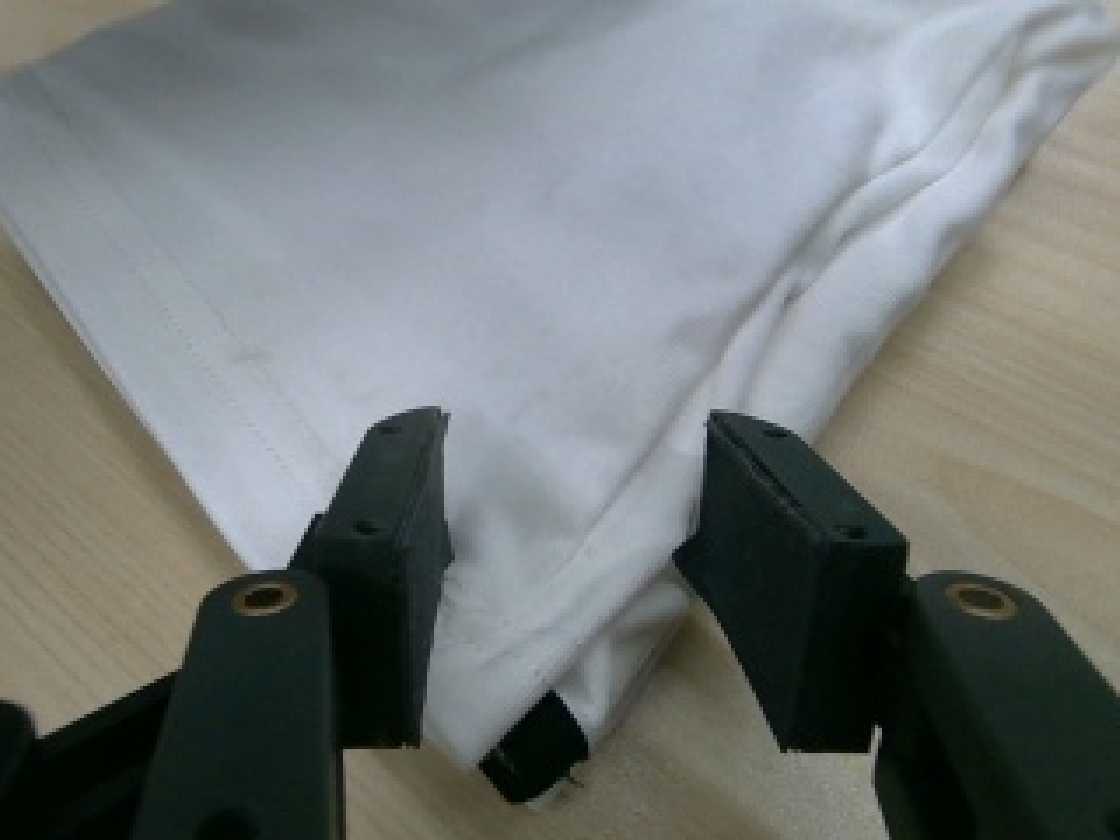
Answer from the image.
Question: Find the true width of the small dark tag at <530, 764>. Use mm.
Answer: ~13 mm

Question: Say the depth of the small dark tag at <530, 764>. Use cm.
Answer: ~9.1 cm

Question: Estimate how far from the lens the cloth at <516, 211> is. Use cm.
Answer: ~14.9 cm

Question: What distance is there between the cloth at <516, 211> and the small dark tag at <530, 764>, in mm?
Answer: ~101 mm

